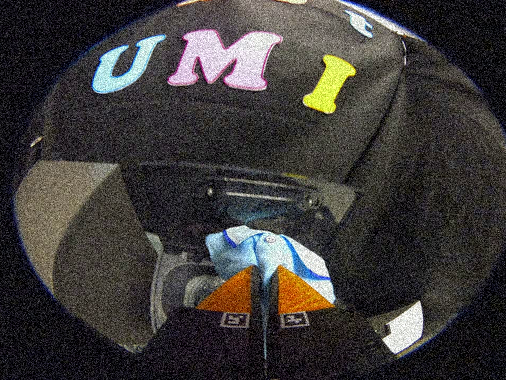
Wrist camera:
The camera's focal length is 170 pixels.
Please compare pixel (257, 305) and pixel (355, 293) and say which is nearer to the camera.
pixel (257, 305)
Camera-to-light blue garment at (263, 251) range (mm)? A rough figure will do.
148
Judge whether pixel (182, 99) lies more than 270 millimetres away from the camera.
yes
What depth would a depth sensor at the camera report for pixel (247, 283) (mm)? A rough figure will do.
106
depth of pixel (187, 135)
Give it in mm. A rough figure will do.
612
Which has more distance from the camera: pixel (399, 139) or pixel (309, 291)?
pixel (399, 139)
